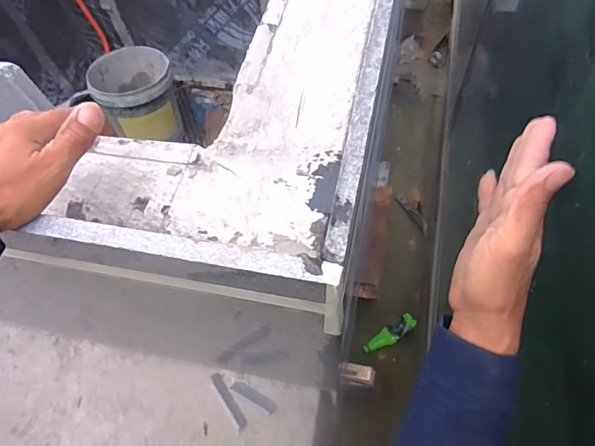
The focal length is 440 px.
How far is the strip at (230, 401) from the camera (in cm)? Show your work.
Endpoints: (213, 373), (243, 428)
Real size ≈ 10.5 cm
Apparent size = √((243 − 213)² + (428 − 373)²) = 63 px
Distance = focal length × real size / apparent size = 440 × 10.5 / 63 = 73.3 cm
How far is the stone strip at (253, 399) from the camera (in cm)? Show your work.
Endpoints: (232, 383), (276, 410)
Real size ≈ 8.7 cm
Apparent size = √((276 − 232)² + (410 − 383)²) = 52 px
Distance = focal length × real size / apparent size = 440 × 8.7 / 52 = 73.6 cm
